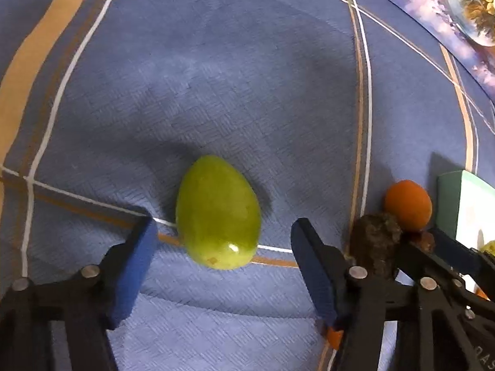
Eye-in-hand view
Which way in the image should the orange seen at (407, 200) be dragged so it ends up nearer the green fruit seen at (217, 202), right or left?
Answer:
left
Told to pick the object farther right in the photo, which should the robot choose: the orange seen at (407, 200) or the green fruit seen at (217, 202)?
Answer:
the orange
